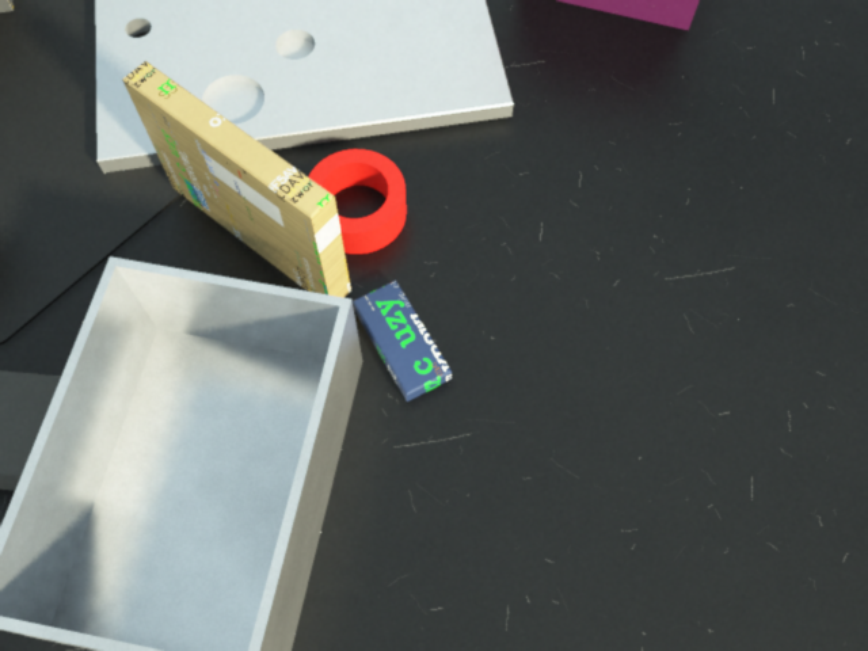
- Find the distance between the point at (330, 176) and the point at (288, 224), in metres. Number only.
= 0.072
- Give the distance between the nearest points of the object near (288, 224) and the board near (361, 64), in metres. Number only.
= 0.007
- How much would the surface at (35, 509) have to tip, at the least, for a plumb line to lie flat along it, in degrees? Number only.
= 0
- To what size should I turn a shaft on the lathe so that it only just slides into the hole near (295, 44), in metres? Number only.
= 0.021
